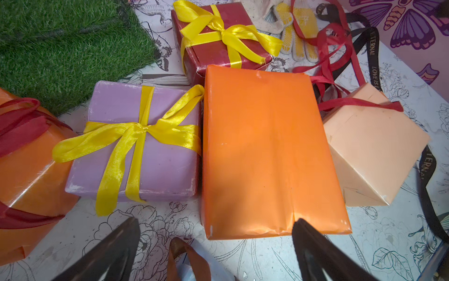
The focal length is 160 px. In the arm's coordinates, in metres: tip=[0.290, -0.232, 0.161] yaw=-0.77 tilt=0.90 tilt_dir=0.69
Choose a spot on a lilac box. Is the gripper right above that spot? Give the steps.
Lilac box: pixel (170, 163)
Going straight down, the gripper lands at: (210, 222)
Gap right in the image ≈ -0.042 m
Gap up in the image ≈ 0.055 m
Image right, in the arm's axes = (cos(yaw), sin(yaw)) = (cos(-0.77), sin(-0.77)) = (0.718, -0.696)
Image up, in the arm's axes = (-sin(yaw), cos(yaw)) = (0.696, 0.718)
Move = gap right × image right + gap up × image up = -0.042 × (0.718, -0.696) + 0.055 × (0.696, 0.718) = (0.008, 0.069) m
Goal = tip + move = (0.290, -0.232) + (0.008, 0.069) = (0.298, -0.163) m
Distance to move = √(0.008² + 0.069²) = 0.069 m
Lined up (within 0.02 m)? 0.069 ≥ 0.02, so no
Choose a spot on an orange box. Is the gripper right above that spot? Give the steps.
Orange box: pixel (270, 180)
Going straight down, the gripper lands at: (210, 222)
Gap right in the image ≈ 0.058 m
Gap up in the image ≈ 0.034 m
Image right, in the arm's axes = (cos(yaw), sin(yaw)) = (cos(-0.77), sin(-0.77)) = (0.718, -0.696)
Image up, in the arm's axes = (-sin(yaw), cos(yaw)) = (0.696, 0.718)
Move = gap right × image right + gap up × image up = 0.058 × (0.718, -0.696) + 0.034 × (0.696, 0.718) = (0.065, -0.016) m
Goal = tip + move = (0.290, -0.232) + (0.065, -0.016) = (0.355, -0.248) m
Distance to move = √(0.065² + (-0.016)²) = 0.067 m
Lined up (within 0.02 m)? 0.067 ≥ 0.02, so no
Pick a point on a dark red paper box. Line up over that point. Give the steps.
Dark red paper box: pixel (203, 55)
Going straight down, the gripper lands at: (210, 222)
Gap right in the image ≈ -0.011 m
Gap up in the image ≈ 0.214 m
Image right, in the arm's axes = (cos(yaw), sin(yaw)) = (cos(-0.77), sin(-0.77)) = (0.718, -0.696)
Image up, in the arm's axes = (-sin(yaw), cos(yaw)) = (0.696, 0.718)
Move = gap right × image right + gap up × image up = -0.011 × (0.718, -0.696) + 0.214 × (0.696, 0.718) = (0.141, 0.161) m
Goal = tip + move = (0.290, -0.232) + (0.141, 0.161) = (0.431, -0.071) m
Distance to move = √(0.141² + 0.161²) = 0.214 m
Lined up before the move (within 0.02 m)? 0.214 ≥ 0.02, so no
